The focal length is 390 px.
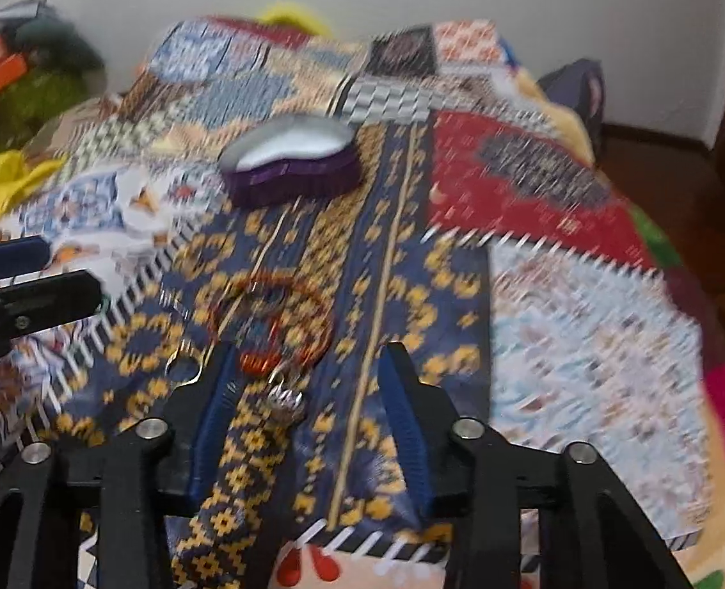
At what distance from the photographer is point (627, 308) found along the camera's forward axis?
0.552ft

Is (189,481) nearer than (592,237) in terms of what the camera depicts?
Yes

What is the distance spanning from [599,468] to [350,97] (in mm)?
383

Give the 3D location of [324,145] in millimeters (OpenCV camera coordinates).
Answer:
(-27, -110, 278)

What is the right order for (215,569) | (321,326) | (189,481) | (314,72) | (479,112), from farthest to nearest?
(314,72) → (479,112) → (321,326) → (215,569) → (189,481)

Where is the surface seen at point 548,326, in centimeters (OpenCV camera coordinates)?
(8.5, 1.6, 16.6)

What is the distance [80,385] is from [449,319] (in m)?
0.175

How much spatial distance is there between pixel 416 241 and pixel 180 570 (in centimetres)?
18.8

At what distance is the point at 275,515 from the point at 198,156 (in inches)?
11.84

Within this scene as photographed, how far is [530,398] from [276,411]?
10.2cm

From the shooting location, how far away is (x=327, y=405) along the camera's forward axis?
157 mm

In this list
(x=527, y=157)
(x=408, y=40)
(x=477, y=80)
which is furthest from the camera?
(x=408, y=40)

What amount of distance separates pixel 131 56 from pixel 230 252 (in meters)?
1.736

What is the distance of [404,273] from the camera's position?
0.647ft

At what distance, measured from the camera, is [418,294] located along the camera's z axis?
187mm

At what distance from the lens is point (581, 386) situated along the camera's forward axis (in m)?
0.146

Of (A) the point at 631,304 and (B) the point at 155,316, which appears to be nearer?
(A) the point at 631,304

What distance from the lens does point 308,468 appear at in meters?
0.139

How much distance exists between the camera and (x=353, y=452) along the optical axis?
0.142 m

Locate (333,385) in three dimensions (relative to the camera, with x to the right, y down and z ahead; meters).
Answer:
(-0.011, 0.038, 0.163)

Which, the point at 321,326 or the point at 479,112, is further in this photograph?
the point at 479,112

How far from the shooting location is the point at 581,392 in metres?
0.145

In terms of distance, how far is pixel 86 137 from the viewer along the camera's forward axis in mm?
650
